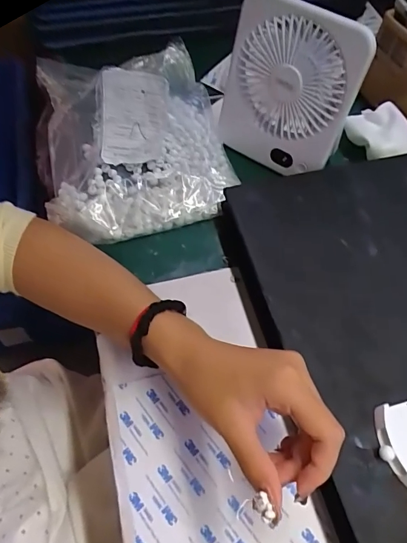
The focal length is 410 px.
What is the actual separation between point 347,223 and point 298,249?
0.176 feet

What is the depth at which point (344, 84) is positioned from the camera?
0.384m

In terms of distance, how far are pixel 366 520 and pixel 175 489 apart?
13.4 centimetres

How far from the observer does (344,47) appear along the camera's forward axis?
369 millimetres

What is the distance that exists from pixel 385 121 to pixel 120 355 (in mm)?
389

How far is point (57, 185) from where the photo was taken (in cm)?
46.5

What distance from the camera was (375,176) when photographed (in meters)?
0.429

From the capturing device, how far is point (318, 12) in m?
0.367

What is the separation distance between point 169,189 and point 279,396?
0.883ft

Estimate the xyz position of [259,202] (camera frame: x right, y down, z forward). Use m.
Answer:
(0.057, -0.070, 0.422)

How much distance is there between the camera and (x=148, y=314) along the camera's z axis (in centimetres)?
31.1

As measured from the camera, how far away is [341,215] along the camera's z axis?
0.403m

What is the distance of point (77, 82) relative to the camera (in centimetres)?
49.0

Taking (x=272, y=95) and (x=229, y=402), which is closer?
(x=229, y=402)

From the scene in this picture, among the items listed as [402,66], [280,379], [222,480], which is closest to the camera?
[280,379]

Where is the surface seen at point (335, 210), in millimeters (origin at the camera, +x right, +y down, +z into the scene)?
(129, -60, 408)

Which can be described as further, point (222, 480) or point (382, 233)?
point (382, 233)

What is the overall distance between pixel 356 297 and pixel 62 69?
0.438 metres

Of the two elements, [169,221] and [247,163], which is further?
[247,163]

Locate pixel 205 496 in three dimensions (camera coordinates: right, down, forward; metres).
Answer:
(0.001, 0.169, 0.312)

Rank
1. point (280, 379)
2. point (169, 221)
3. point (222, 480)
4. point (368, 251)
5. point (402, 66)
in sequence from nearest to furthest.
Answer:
point (280, 379) < point (222, 480) < point (368, 251) < point (169, 221) < point (402, 66)

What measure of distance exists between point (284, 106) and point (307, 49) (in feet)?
0.185

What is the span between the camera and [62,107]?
1.548ft
